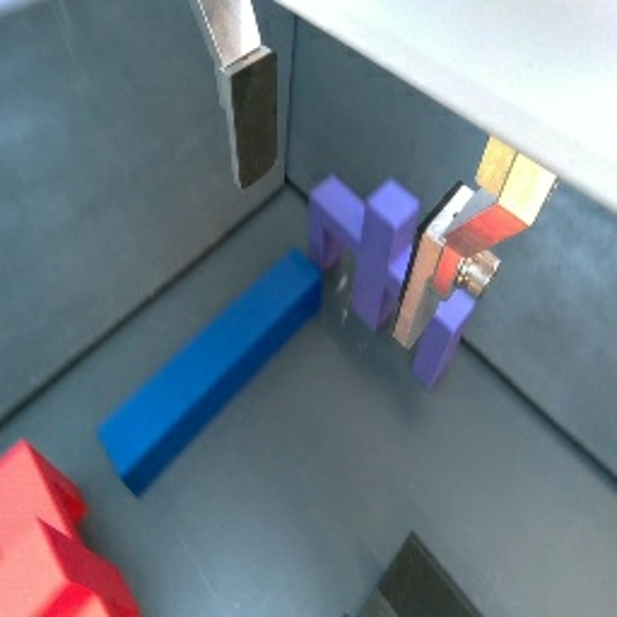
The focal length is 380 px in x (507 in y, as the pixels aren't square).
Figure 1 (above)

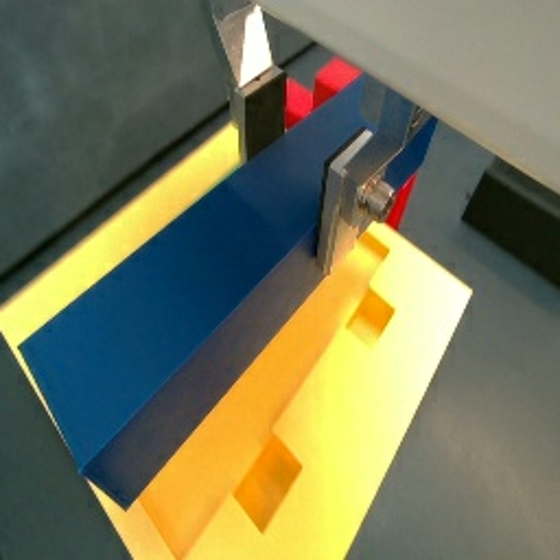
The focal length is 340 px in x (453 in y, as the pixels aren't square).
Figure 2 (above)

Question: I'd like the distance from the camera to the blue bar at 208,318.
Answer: In this image, the depth of the blue bar at 208,318 is roughly 10.2 cm.

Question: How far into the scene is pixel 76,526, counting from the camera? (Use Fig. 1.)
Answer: Pixel 76,526 is at a depth of 27.6 cm.

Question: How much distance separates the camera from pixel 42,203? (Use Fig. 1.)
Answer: The depth of pixel 42,203 is 31.4 cm.

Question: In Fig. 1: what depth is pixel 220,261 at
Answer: The depth of pixel 220,261 is 39.4 cm.

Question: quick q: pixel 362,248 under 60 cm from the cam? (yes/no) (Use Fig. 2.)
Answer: yes

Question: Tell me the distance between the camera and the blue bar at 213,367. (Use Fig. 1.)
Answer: The image puts the blue bar at 213,367 at a depth of 29.5 cm.

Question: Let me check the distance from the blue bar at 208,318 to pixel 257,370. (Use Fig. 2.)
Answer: The 3D distance between the blue bar at 208,318 and pixel 257,370 comes to 12.2 cm.

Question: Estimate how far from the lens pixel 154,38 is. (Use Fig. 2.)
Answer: Measured from the camera, pixel 154,38 is 36.0 cm away.

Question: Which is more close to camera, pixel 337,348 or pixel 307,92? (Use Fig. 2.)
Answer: In the comparison between pixel 337,348 and pixel 307,92, the closer to the camera is pixel 337,348.

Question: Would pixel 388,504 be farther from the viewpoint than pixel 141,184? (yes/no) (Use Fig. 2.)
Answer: no

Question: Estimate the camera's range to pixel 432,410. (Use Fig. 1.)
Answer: Pixel 432,410 is at a depth of 31.7 cm.

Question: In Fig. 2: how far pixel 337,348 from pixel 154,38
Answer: The Euclidean distance from pixel 337,348 to pixel 154,38 measures 31.5 cm.

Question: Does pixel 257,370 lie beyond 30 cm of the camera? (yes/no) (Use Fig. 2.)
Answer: no

